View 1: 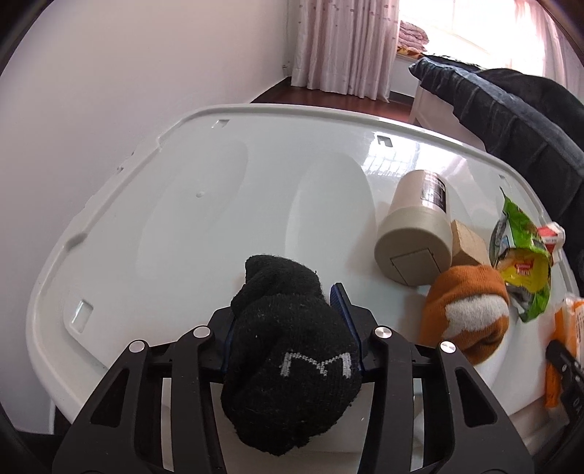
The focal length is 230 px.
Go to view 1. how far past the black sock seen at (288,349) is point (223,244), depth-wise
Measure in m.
I'd say 0.087 metres.
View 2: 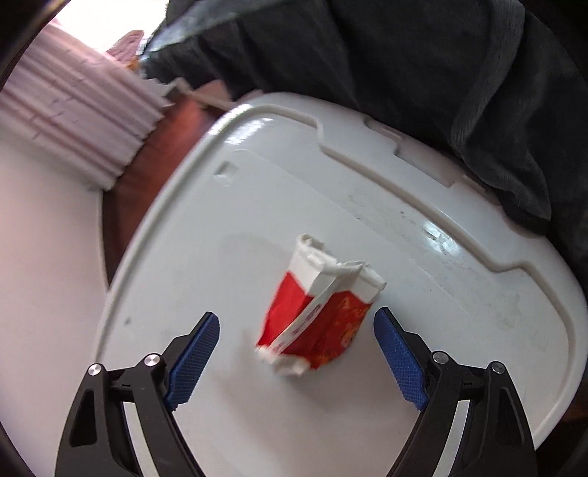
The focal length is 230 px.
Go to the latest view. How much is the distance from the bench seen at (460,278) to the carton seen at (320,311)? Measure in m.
Roughly 0.085 metres.
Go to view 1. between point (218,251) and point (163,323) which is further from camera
Point (218,251) is more distant.
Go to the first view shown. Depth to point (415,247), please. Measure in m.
Roughly 0.109 metres.
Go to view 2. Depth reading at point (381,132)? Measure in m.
I'd estimate 0.140 metres.
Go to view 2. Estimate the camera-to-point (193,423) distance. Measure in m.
The camera is 0.150 metres from point (193,423).
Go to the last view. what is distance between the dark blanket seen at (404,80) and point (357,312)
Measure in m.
approx 0.145 metres
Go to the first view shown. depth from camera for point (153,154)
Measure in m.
The depth is 0.230 metres.
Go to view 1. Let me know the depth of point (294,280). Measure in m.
Roughly 0.092 metres from the viewpoint.
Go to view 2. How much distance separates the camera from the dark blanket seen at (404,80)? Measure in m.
It's 0.098 metres away.
